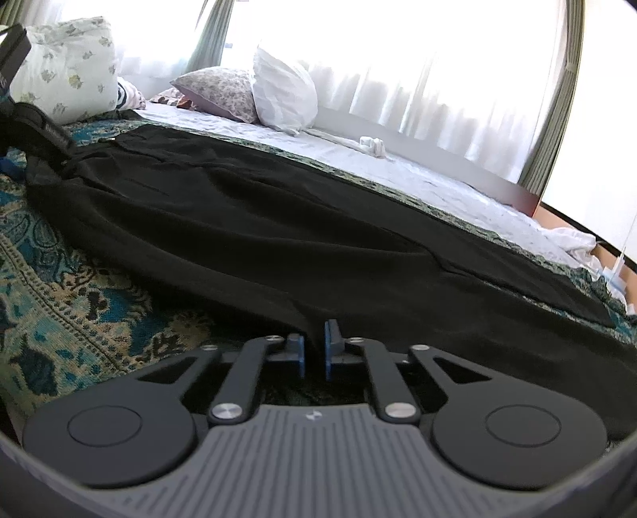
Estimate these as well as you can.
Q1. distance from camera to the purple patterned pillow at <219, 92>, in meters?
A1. roughly 1.006 m

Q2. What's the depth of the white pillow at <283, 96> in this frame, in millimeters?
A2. roughly 1017 mm

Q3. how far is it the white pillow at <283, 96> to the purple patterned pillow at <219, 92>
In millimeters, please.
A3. roughly 258 mm

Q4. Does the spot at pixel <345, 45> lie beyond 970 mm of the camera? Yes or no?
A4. yes

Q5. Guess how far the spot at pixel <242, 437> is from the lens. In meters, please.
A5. roughly 0.048 m

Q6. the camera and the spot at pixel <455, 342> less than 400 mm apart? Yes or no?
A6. yes

